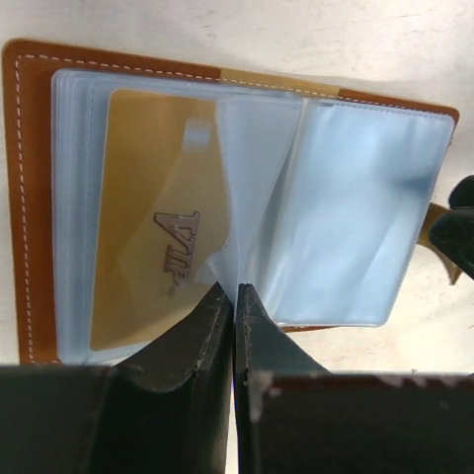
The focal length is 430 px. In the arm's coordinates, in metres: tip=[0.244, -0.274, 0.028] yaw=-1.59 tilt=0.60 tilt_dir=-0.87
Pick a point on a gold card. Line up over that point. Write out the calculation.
Gold card: pixel (164, 222)
Going straight down, the gripper lands at: (213, 263)
Gap right in the image ≈ -0.018 m
Gap up in the image ≈ 0.025 m
Image right, in the arm's axes = (cos(yaw), sin(yaw)) = (cos(-1.59), sin(-1.59)) = (-0.019, -1.000)
Image up, in the arm's axes = (-sin(yaw), cos(yaw)) = (1.000, -0.019)
Move = gap right × image right + gap up × image up = -0.018 × (-0.019, -1.000) + 0.025 × (1.000, -0.019) = (0.025, 0.018) m
New position = tip + move = (0.244, -0.274) + (0.025, 0.018) = (0.269, -0.256) m
Length of the move = √(0.025² + 0.018²) = 0.031 m
Lined up already (within 0.02 m)? 0.031 ≥ 0.02, so no
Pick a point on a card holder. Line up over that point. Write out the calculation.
Card holder: pixel (36, 59)
Going straight down, the gripper lands at: (213, 263)
Gap right in the image ≈ -0.046 m
Gap up in the image ≈ 0.076 m
Image right, in the arm's axes = (cos(yaw), sin(yaw)) = (cos(-1.59), sin(-1.59)) = (-0.019, -1.000)
Image up, in the arm's axes = (-sin(yaw), cos(yaw)) = (1.000, -0.019)
Move = gap right × image right + gap up × image up = -0.046 × (-0.019, -1.000) + 0.076 × (1.000, -0.019) = (0.077, 0.045) m
New position = tip + move = (0.244, -0.274) + (0.077, 0.045) = (0.321, -0.229) m
Length of the move = √(0.077² + 0.045²) = 0.089 m
Lined up already (within 0.02 m)? 0.089 ≥ 0.02, so no
